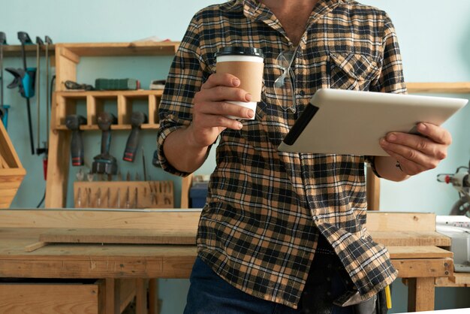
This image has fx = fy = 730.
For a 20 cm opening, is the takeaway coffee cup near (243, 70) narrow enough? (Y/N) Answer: Y
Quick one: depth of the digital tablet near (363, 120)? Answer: 121 cm
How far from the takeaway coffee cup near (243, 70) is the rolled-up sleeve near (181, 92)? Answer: 31 cm
